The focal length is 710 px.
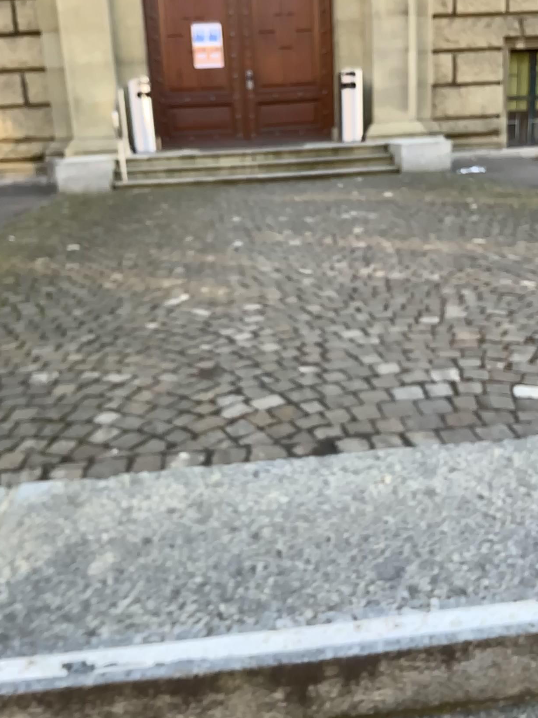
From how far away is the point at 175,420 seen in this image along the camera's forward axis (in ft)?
6.95

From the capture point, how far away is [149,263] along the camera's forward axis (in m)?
4.38

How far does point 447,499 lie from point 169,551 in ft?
2.07

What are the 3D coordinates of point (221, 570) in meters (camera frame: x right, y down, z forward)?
(-0.09, 0.41, 1.40)

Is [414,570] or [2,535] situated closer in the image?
[414,570]

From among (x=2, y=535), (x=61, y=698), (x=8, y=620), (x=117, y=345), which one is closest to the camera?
(x=61, y=698)

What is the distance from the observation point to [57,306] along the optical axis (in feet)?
11.8

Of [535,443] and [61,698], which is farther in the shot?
[535,443]

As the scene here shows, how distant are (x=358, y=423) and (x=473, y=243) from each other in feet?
8.94

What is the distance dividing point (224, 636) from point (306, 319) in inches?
77.3

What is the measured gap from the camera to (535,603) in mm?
1251

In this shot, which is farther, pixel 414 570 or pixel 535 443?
pixel 535 443

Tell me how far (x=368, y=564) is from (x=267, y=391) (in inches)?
38.2

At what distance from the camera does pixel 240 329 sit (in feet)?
9.80

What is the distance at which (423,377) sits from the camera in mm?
2327

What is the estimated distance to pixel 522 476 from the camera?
5.47 ft

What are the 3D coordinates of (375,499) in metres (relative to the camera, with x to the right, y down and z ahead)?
(0.24, 0.32, 1.63)

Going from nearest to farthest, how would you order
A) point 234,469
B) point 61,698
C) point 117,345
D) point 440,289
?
point 61,698, point 234,469, point 117,345, point 440,289

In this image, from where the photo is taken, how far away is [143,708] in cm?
120

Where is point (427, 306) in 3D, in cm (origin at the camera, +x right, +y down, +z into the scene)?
(71, -24, 315)

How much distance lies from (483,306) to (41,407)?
6.21ft

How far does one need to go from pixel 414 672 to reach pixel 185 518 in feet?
1.98

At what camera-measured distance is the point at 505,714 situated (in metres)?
1.22
